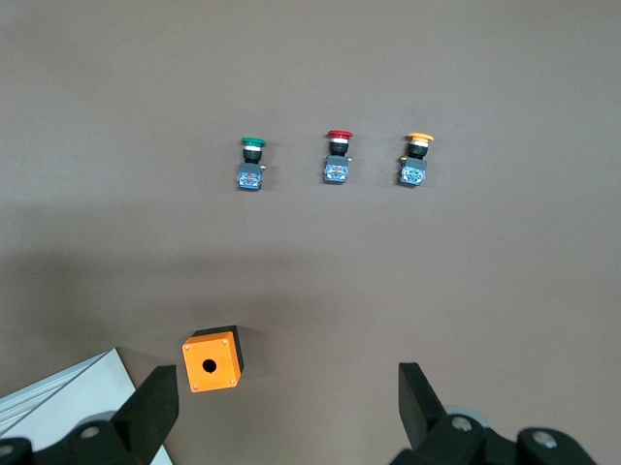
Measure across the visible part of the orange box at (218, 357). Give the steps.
Real size: about 8.5 cm
Endpoints: (185, 364), (240, 354)
Apparent size = sqrt((240 - 185)^2 + (364 - 354)^2) = 56 px
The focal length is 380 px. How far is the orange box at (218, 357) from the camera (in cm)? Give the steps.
Depth = focal length * real size / apparent size = 380 * 8.5 / 56 = 57.7 cm
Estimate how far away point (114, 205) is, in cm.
61.5
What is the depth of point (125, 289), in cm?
63.1
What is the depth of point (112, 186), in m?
0.61
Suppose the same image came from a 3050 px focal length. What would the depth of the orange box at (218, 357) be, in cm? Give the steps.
Depth = focal length * real size / apparent size = 3050 * 8.5 / 56 = 462.9 cm
